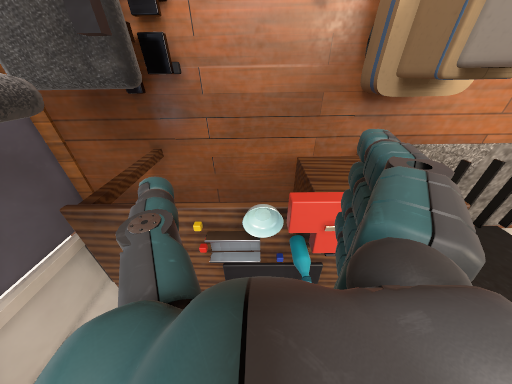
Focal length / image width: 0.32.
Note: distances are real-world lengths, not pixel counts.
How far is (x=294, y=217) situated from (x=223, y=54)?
1.017 metres

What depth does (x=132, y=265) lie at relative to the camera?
8.7 cm

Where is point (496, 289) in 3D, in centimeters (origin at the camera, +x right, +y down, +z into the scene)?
(156.6, 63.5, 118.7)

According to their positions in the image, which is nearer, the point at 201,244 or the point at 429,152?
the point at 201,244

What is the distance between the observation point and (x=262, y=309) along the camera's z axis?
2.8 cm

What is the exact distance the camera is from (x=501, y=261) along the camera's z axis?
4.461 ft

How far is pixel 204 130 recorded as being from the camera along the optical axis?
49.90 inches

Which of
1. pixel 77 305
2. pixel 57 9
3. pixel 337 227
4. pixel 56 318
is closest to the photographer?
pixel 337 227

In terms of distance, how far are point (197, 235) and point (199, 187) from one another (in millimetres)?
801

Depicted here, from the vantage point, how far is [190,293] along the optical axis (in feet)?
0.263

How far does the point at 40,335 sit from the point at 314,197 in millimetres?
1872

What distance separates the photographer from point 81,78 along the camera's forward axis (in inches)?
26.04

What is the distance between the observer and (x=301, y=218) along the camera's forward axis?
0.612m

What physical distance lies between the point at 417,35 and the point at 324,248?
100.2 cm

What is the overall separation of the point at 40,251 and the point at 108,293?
59.6 cm

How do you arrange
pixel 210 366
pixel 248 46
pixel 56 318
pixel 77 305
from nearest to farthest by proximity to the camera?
1. pixel 210 366
2. pixel 248 46
3. pixel 56 318
4. pixel 77 305

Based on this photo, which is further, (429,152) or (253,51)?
(429,152)

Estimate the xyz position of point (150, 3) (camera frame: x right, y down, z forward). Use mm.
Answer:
(-502, -898, 868)

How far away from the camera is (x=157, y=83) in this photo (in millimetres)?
1115

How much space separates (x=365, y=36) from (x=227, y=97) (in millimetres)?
832

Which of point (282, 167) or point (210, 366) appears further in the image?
point (282, 167)

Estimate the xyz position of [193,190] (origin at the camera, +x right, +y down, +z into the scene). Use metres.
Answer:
(-0.527, -0.013, 1.537)

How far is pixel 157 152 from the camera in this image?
1283mm
